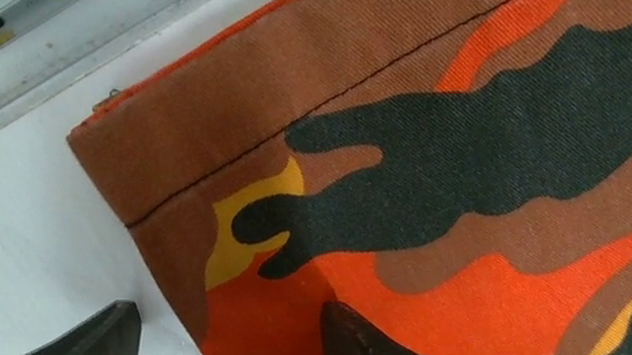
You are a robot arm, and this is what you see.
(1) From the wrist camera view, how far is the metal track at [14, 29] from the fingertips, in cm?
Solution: The fingertips are 12.2 cm from the metal track at [14, 29].
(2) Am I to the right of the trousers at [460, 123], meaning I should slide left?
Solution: No
